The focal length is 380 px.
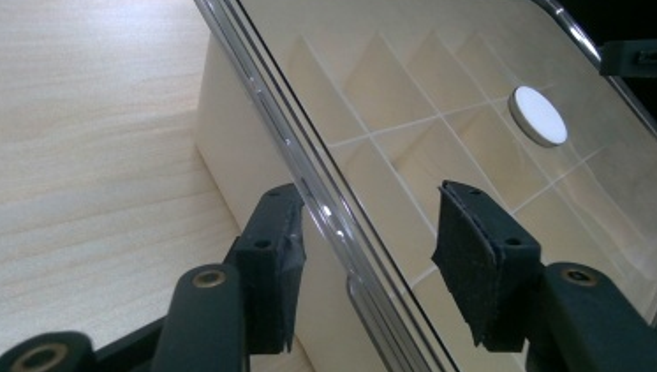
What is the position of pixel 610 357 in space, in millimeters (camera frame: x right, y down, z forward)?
(37, 22, 49)

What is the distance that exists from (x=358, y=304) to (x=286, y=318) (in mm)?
18

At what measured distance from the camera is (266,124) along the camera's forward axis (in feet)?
0.319

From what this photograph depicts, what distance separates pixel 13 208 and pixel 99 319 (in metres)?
0.052

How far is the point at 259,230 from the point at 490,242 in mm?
46

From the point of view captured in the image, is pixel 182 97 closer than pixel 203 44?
Yes

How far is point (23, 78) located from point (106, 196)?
6.6 centimetres

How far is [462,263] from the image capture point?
0.278 feet

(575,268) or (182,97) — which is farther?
(182,97)

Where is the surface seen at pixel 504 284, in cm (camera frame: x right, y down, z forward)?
(3.3, 1.9, 7.1)

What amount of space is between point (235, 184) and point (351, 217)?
0.090 metres

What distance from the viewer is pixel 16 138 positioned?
0.505 feet

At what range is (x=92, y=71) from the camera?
0.184 metres

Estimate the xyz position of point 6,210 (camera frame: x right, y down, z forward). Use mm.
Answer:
(-117, 9, 140)

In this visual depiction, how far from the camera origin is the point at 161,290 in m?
0.149

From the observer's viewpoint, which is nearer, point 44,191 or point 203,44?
point 44,191

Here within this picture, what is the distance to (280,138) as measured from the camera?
9.5 centimetres

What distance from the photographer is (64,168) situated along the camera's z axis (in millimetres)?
156

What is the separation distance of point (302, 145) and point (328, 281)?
4.0 cm

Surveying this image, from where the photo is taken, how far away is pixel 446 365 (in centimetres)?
7.6

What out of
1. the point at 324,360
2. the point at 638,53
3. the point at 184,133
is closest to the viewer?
the point at 324,360

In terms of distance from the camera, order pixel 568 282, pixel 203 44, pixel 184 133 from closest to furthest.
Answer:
pixel 568 282 → pixel 184 133 → pixel 203 44

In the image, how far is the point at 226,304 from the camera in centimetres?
6.4
